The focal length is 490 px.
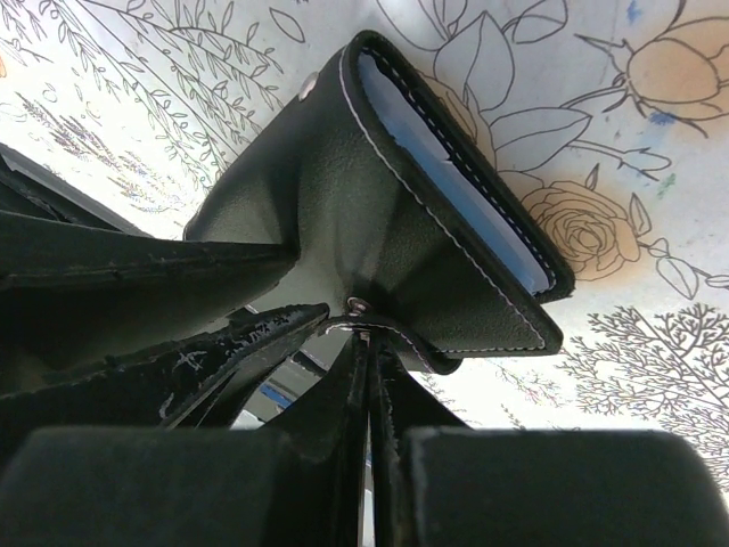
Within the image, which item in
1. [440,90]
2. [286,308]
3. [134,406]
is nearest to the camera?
[134,406]

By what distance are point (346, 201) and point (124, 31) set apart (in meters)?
0.081

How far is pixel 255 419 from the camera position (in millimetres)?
332

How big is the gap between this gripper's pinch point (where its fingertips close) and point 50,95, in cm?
14.6

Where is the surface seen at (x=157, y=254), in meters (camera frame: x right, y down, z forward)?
(-0.044, -0.004, 0.106)

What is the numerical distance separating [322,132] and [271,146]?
0.063ft

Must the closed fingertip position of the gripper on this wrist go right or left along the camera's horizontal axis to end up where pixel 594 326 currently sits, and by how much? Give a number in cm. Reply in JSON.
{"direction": "right", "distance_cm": 5.5}

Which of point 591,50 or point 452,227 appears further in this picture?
point 452,227

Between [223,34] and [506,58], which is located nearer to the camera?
[506,58]

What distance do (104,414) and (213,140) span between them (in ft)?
0.315

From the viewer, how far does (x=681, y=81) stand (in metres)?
0.075

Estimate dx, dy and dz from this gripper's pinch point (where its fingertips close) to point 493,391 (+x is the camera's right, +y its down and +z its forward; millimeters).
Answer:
(42, 20, 17)

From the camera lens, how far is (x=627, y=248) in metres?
0.101

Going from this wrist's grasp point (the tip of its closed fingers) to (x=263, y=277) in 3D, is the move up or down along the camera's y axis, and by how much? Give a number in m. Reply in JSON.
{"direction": "up", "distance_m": 0.019}

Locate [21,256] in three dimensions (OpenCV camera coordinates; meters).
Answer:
(-0.058, -0.003, 0.083)

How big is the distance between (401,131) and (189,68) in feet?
0.222

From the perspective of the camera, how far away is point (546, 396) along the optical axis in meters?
0.152

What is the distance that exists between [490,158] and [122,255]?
0.077 metres

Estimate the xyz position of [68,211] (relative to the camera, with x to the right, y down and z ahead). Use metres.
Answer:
(-0.152, -0.032, 0.254)

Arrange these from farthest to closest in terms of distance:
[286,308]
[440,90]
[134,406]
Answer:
[286,308], [440,90], [134,406]

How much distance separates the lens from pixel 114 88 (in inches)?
6.11

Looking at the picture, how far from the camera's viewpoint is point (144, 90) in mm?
147

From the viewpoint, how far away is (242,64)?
0.394 feet

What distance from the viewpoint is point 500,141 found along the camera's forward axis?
0.324 ft

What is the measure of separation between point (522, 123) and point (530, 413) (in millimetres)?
107

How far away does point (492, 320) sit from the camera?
114mm
